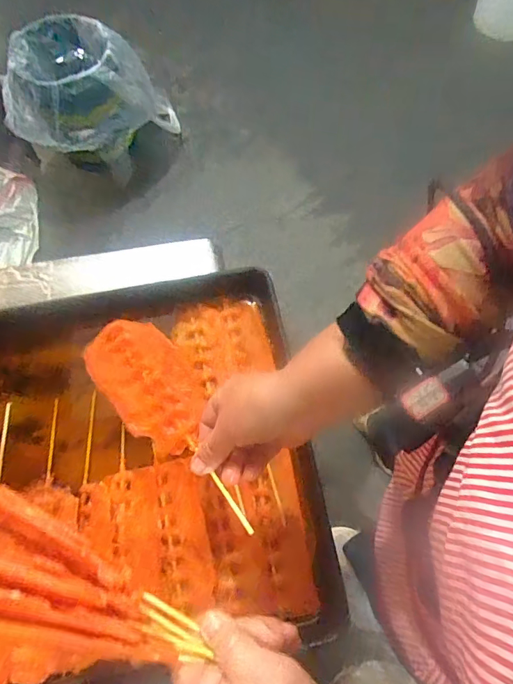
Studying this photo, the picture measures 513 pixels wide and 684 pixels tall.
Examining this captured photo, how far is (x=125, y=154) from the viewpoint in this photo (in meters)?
1.509

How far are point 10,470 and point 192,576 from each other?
0.238 m

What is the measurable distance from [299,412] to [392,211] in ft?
4.928

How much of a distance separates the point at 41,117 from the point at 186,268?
1.063 metres

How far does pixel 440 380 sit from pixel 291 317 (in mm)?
1386

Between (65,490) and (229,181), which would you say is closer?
(65,490)

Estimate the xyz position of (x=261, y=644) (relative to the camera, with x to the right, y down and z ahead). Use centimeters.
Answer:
(0.4, 19.6, 28.4)

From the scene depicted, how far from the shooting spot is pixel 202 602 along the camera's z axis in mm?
430

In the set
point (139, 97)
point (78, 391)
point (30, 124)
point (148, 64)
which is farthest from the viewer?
point (148, 64)

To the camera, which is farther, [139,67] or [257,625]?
[139,67]

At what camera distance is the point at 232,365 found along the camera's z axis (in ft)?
1.731

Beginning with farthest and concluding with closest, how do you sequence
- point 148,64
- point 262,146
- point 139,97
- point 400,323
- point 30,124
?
point 148,64 → point 262,146 → point 139,97 → point 30,124 → point 400,323

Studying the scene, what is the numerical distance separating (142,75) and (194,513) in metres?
1.561

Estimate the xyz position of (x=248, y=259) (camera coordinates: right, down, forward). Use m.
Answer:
(-0.029, -0.305, 1.636)

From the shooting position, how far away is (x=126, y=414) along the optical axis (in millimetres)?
422

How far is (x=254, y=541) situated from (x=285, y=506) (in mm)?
46

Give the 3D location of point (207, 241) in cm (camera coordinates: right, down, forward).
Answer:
(-6.7, -13.9, 61.3)

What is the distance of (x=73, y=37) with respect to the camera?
1.379 meters

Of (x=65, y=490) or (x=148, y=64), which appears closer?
(x=65, y=490)

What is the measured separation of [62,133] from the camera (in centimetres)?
137.0

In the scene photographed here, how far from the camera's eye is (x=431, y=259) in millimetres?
284

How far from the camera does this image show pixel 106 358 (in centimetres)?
45.3

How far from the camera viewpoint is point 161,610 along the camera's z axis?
12.10 inches
